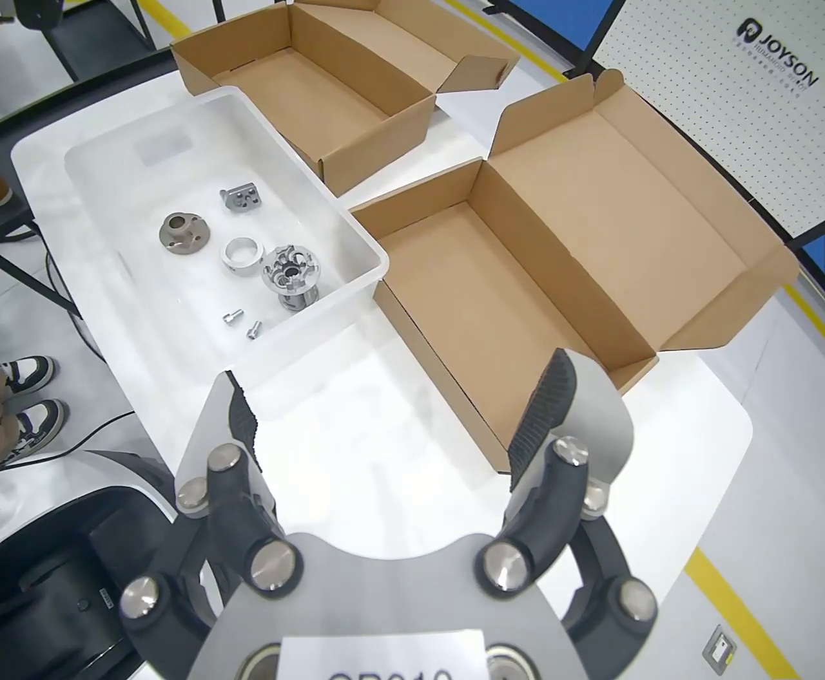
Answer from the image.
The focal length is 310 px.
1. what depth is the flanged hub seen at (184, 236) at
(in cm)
34.8 cm
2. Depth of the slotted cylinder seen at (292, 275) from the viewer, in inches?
12.3 in
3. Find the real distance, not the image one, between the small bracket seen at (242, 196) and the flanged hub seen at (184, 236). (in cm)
8.3 cm
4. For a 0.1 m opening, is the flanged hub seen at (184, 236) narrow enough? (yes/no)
Yes
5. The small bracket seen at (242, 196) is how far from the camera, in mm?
377 mm
